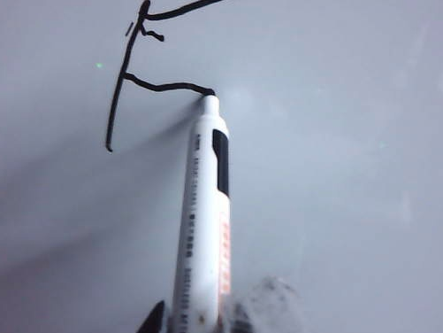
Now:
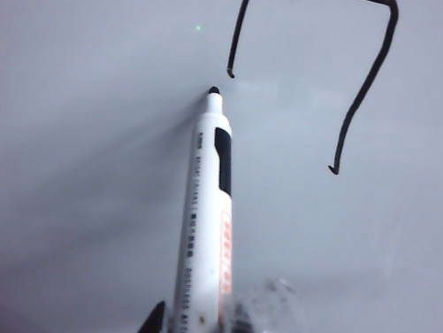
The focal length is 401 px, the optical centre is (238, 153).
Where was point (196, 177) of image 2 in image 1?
moved
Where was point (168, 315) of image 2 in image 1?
on the gripper
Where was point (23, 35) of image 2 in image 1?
out of view
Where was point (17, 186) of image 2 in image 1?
out of view
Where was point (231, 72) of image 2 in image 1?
[108, 148]
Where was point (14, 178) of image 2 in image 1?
out of view
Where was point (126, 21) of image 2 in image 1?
[4, 103]
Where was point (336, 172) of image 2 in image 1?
hidden
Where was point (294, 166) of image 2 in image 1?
[169, 225]
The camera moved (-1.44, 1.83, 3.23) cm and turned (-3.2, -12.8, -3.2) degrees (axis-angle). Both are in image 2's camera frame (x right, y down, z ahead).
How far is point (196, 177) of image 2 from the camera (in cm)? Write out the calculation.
Same point in image 1: it moved, so can't triangulate
Estimated depth: about 12.7 cm
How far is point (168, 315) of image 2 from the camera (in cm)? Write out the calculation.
Same point in image 1: it moves with the camera, so can't triangulate
Estimated depth: about 9.6 cm
